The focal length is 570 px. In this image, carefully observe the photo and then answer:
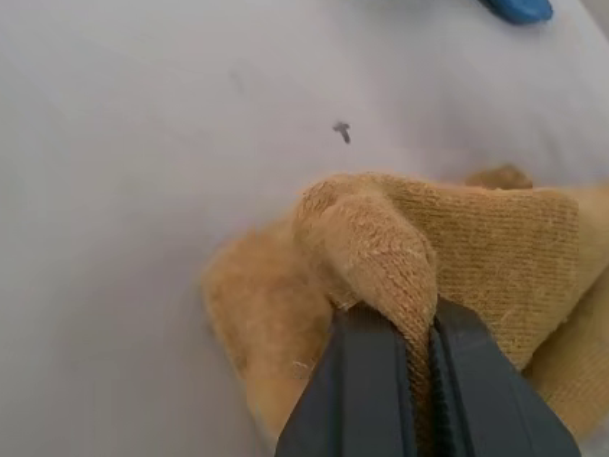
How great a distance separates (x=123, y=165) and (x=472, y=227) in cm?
8.7

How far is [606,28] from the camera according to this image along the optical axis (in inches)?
15.72

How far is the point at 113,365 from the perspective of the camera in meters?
0.12

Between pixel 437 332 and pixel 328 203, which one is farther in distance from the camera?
pixel 328 203

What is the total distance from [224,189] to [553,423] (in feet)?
0.37

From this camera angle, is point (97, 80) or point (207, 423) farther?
point (97, 80)

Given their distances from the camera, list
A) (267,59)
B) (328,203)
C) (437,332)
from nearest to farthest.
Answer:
(437,332)
(328,203)
(267,59)

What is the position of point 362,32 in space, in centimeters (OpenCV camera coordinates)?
(2.4, -7.8, 23.1)

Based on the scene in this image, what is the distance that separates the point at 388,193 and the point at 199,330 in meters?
0.06

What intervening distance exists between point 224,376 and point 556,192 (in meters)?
0.09

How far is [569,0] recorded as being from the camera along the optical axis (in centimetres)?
38.2

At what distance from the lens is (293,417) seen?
6.7 centimetres

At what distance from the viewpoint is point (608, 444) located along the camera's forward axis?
0.634 ft

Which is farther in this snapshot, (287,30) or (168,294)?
(287,30)

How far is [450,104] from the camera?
9.48 inches

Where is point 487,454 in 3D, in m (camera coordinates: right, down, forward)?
(0.020, 0.025, 0.059)

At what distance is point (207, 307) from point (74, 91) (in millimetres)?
65

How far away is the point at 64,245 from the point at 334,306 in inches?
2.52

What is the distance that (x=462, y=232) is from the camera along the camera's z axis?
0.362 ft

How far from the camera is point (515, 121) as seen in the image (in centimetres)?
26.5

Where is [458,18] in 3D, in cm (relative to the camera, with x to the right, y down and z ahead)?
(7.6, -10.4, 28.2)

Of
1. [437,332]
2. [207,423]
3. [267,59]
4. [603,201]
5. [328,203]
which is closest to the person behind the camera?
[437,332]

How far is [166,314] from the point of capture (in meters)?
0.13
